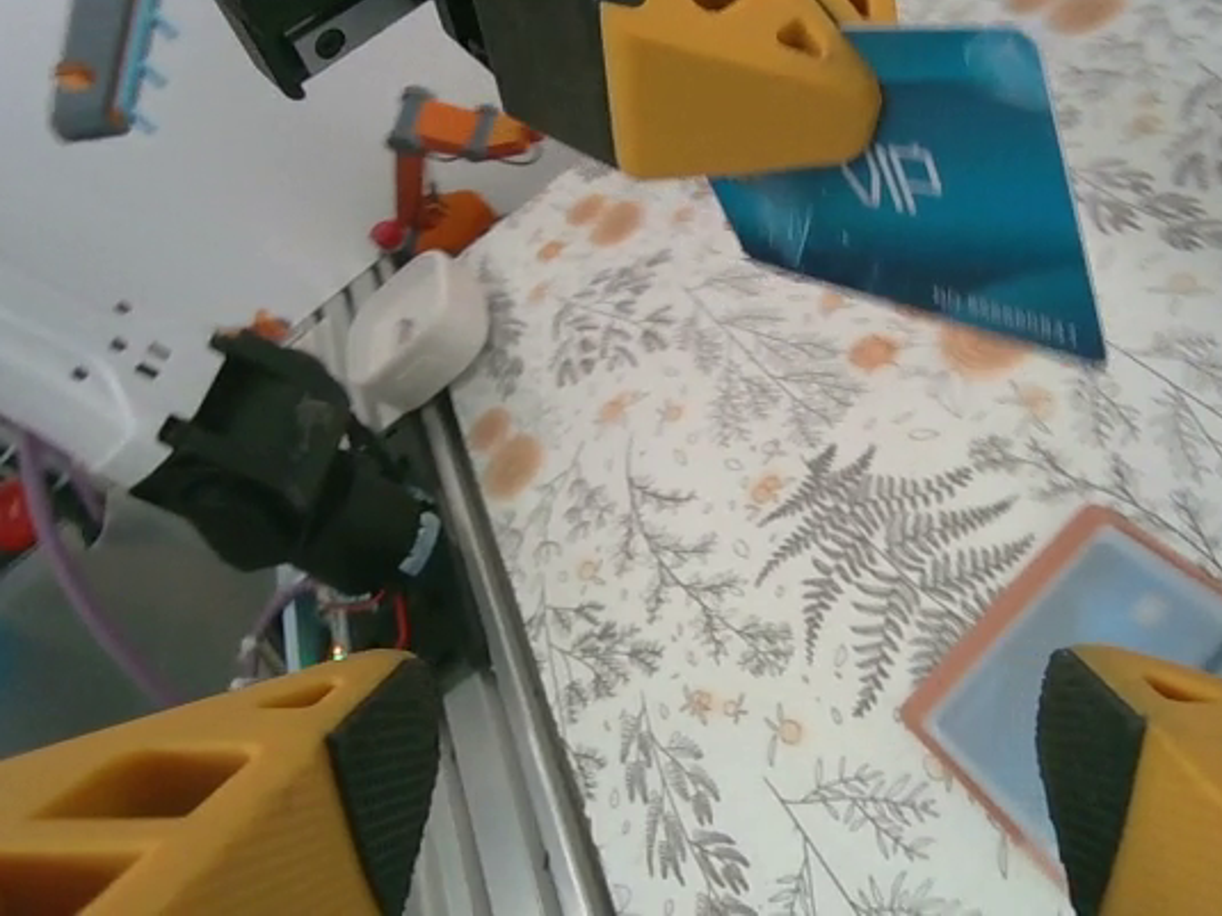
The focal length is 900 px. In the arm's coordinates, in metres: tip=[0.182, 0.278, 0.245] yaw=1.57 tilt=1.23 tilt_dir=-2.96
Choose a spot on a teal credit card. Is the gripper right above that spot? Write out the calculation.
Teal credit card: at (946, 220)
Where the gripper would land: below the image
Error right in the image ≈ 0.031 m
Error up in the image ≈ 0.068 m
Image right, in the arm's axes = (cos(yaw), sin(yaw)) = (cos(1.57), sin(1.57)) = (0.001, 1.000)
Image up, in the arm's axes = (-sin(yaw), cos(yaw)) = (-1.000, 0.001)
Move = error right * image right + error up * image up = 0.031 * (0.001, 1.000) + 0.068 * (-1.000, 0.001) = (-0.068, 0.031) m
Target = tip + move = (0.182, 0.278) + (-0.068, 0.031) = (0.114, 0.309) m
Distance to move = sqrt((-0.068)^2 + 0.031^2) = 0.075 m
Lined up (within 0.02 m)? 0.075 >= 0.02, so no
